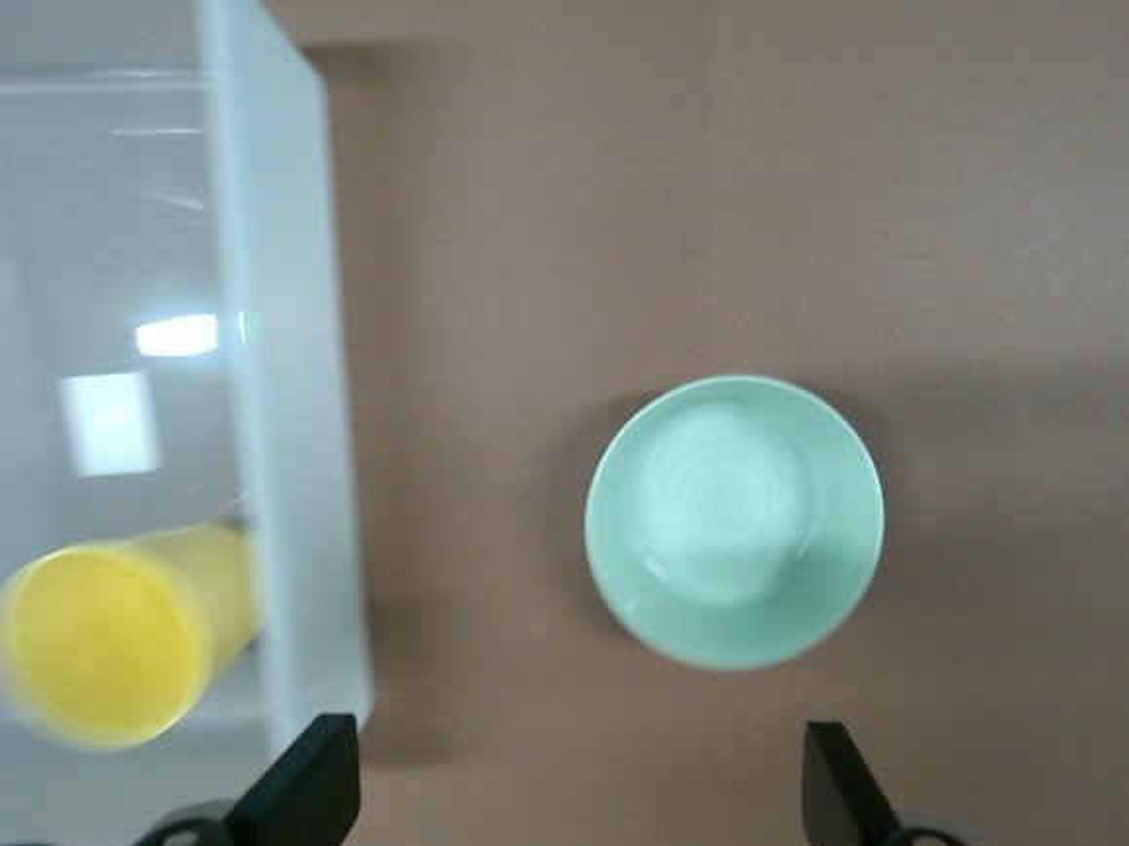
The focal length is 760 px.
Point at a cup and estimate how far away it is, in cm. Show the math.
Location: (123, 628)
Opposite edges: (115, 540), (146, 739)
Size in the image = √((146 − 115)² + (739 − 540)²) = 201 px
Actual size ≈ 7.5 cm
Depth = focal length × actual size ÷ size in the image = 760 × 7.5 ÷ 201 = 28.4 cm
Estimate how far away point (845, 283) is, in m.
0.33
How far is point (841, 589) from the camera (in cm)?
31.4
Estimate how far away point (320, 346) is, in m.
0.31
